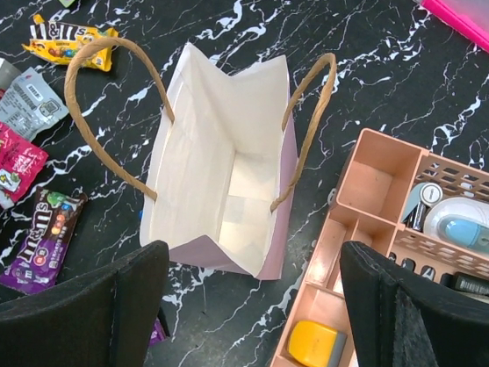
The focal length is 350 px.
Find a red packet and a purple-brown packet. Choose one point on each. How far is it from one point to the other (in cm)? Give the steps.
Red packet: pixel (18, 160), depth ≈ 42.6 cm
Purple-brown packet: pixel (32, 274), depth ≈ 39.2 cm
Offset in the image plane ≈ 14.2 cm
Depth offset = 42.6 − 39.2 = 3.4 cm
Straight-line distance = √(offset in the image plane² + depth offset²) = √(14.2² + 3.4²) = 14.6 cm
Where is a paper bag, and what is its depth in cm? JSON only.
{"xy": [225, 171], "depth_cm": 39.3}
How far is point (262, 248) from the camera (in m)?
0.408
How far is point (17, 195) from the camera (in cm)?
42.3
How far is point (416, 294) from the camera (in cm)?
8.5
